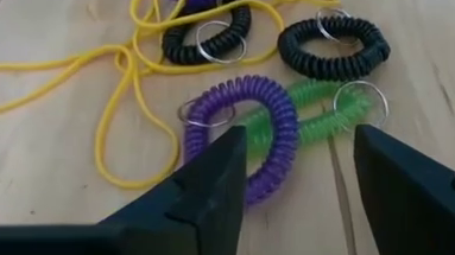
Query: Someone meant to say 'the left one' of the purple coil at pixel column 252, row 88 and the black coil at pixel column 343, row 68, as the camera sees them, but said 'the right one' by mistake. Which did they intend, the purple coil at pixel column 252, row 88 or the black coil at pixel column 343, row 68?
Result: The purple coil.
Query: Which direction of camera yaw, right or left, would take the black coil at pixel column 343, row 68 farther from the middle of the image?
Result: Left.
Query: Sweeping your eyes across from the left edge, would the green coil at pixel column 310, row 90 be seen before or after the midpoint?
Result: After.
